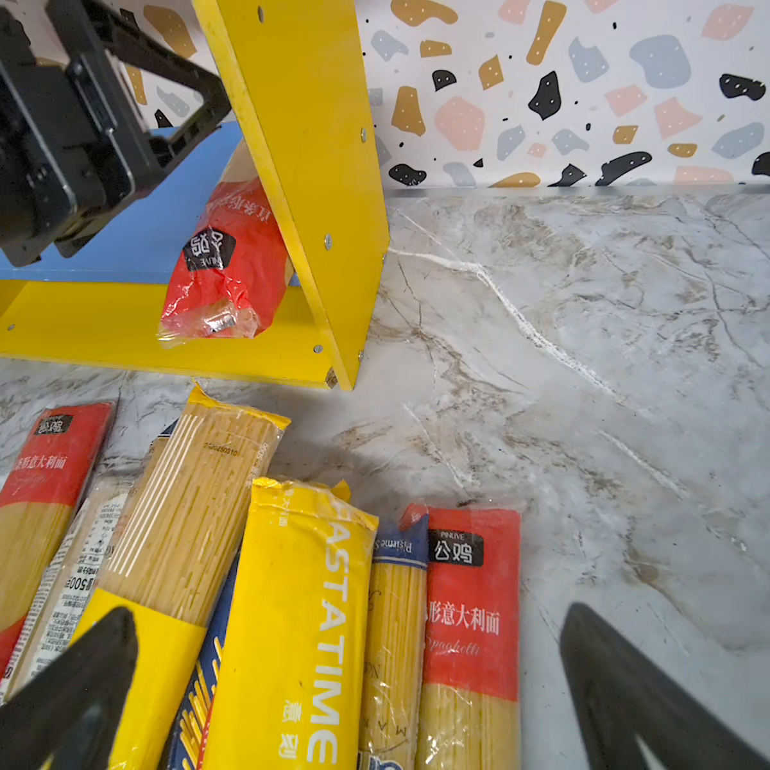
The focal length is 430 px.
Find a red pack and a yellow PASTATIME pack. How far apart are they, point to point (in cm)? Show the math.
Red pack: pixel (233, 265), depth ≈ 25.4 cm
Yellow PASTATIME pack: pixel (284, 720), depth ≈ 22.2 cm
Difference across the image ≈ 22.9 cm
Depth difference = 25.4 - 22.2 = 3.2 cm
Straight-line distance = sqrt(difference across the image^2 + depth difference^2) = sqrt(22.9^2 + 3.2^2) = 23.1 cm
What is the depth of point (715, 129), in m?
0.442
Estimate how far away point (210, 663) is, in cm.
26.3
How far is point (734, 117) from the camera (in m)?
0.430
